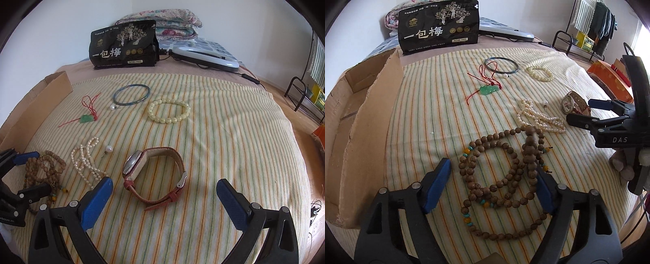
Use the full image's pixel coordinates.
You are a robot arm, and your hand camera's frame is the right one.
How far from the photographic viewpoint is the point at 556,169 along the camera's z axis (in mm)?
120

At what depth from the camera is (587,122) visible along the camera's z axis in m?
0.123

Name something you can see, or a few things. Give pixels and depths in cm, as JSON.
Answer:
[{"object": "beads", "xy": [504, 162], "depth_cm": 12.0}]

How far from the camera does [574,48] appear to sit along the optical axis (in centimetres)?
158.9

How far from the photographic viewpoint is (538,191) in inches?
3.20

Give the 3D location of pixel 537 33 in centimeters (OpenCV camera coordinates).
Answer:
(78.3, -149.1, 142.2)

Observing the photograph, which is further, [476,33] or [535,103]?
[476,33]

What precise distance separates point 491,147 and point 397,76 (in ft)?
0.615

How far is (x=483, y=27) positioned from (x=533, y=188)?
0.513m

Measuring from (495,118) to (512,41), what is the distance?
37.3 centimetres

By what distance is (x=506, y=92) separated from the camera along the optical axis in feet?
0.590

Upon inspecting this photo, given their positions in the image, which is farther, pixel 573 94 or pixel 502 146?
pixel 573 94

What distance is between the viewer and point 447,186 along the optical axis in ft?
0.330

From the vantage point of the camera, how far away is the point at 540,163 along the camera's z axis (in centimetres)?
11.9

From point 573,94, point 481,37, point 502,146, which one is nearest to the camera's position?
point 502,146

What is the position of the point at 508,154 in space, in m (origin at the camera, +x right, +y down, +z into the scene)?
(0.021, 0.027, 0.125)

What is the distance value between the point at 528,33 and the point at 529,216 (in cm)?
63.7

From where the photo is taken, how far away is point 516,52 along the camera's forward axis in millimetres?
293
